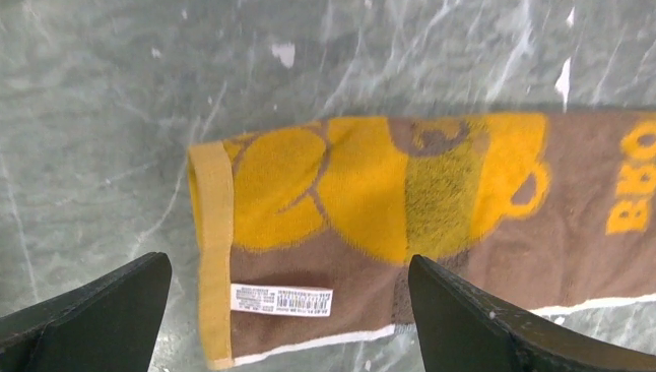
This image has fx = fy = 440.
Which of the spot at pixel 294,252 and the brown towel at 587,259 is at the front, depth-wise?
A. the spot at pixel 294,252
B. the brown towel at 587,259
A. the spot at pixel 294,252
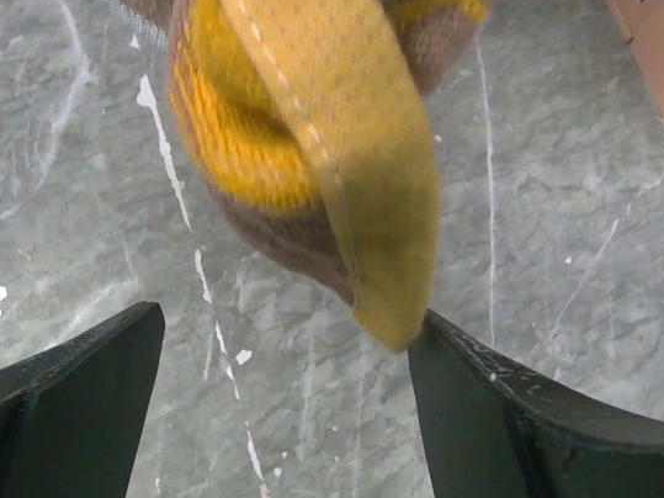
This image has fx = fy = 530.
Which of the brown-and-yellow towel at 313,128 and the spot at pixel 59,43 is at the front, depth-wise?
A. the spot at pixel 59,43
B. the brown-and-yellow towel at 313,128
B. the brown-and-yellow towel at 313,128
